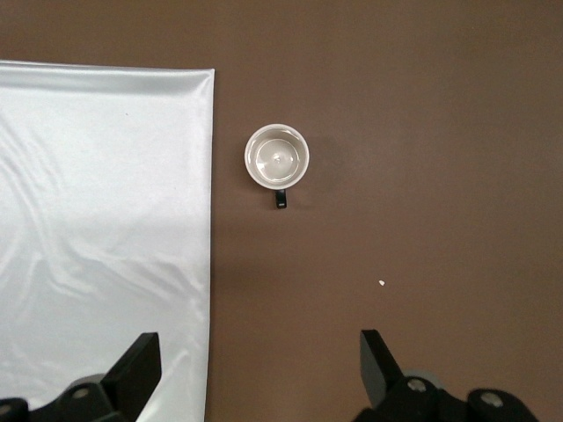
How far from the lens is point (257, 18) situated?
1.867ft

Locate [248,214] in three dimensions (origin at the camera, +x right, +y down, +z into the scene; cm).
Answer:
(-6.2, 0.3, 59.9)

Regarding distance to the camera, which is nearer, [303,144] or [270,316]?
[303,144]

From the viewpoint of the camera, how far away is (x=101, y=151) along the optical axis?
0.590 m

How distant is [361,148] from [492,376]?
0.482 metres

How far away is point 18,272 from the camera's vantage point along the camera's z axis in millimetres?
607

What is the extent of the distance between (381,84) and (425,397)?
564 mm

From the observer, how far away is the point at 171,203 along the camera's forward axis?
1.957 ft

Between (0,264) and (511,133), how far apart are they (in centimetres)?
93.0

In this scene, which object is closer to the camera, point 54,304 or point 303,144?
point 303,144

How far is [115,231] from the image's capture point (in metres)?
0.601

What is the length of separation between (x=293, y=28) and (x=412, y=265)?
0.458 metres

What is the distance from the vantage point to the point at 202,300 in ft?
2.001

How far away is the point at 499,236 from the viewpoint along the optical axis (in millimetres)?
595

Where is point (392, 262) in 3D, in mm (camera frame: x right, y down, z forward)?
(193, 89, 602)

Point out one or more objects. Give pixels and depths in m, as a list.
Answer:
- small white crumb (381, 282): 0.605 m

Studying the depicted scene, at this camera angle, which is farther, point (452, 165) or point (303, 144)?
point (452, 165)

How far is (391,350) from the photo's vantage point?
616mm
